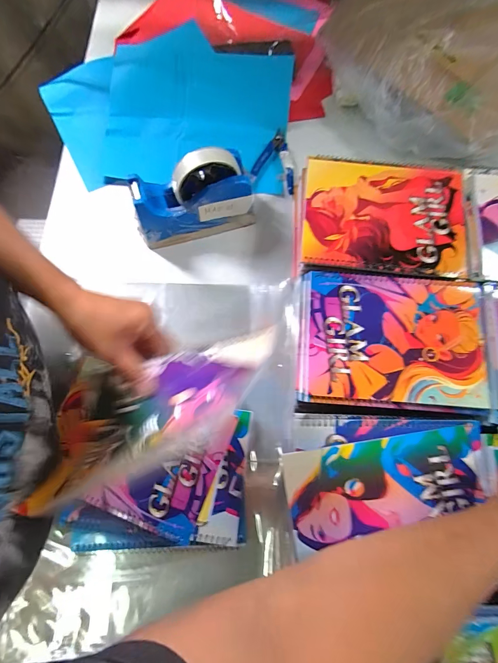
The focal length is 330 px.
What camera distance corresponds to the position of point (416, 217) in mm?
414

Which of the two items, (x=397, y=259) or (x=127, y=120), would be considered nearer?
(x=397, y=259)

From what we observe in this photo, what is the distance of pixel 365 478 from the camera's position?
1.081ft

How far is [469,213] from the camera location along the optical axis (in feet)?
1.370

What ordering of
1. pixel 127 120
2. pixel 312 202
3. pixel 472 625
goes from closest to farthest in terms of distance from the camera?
pixel 472 625, pixel 312 202, pixel 127 120

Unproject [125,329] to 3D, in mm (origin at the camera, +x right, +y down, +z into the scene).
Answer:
(-115, -1, 301)

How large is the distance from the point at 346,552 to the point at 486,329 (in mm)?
299

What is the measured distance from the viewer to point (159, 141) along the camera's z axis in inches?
20.72

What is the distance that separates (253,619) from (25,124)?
1.386 metres

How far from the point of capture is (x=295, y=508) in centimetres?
32.3

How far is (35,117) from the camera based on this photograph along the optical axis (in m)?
1.028

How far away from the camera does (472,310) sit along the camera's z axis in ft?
1.242

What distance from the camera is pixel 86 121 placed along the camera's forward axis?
540mm

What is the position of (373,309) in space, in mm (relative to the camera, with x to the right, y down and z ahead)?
(144, -24, 380)

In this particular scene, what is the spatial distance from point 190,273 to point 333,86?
14.96 inches

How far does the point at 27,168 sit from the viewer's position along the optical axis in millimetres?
1164

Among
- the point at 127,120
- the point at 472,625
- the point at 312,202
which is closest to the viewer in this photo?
the point at 472,625

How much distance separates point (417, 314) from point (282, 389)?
7.18 inches

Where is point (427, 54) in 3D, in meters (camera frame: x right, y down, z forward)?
(0.255, -0.393, 0.482)

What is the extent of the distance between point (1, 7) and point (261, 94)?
0.696 m

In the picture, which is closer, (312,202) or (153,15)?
(312,202)

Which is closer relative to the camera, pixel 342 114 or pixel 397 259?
pixel 397 259

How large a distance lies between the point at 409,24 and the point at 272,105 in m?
0.217
